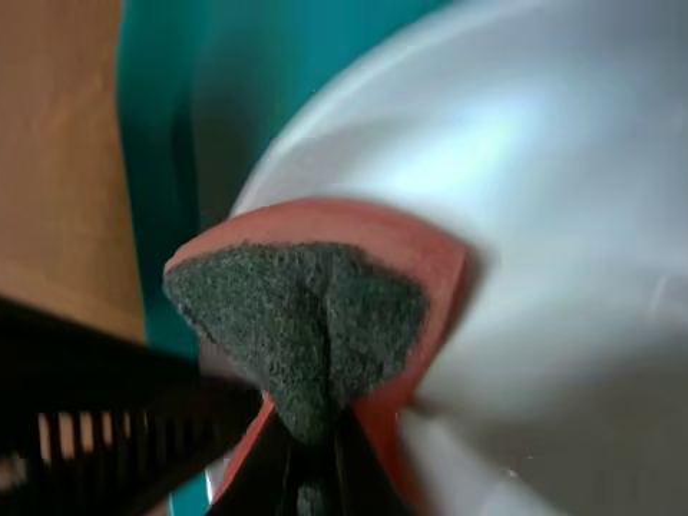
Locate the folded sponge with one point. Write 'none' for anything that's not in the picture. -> (316, 330)
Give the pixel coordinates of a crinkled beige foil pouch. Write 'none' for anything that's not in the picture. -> none
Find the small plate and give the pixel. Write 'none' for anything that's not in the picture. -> (574, 258)
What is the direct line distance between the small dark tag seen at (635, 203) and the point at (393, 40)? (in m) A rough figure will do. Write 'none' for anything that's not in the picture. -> none
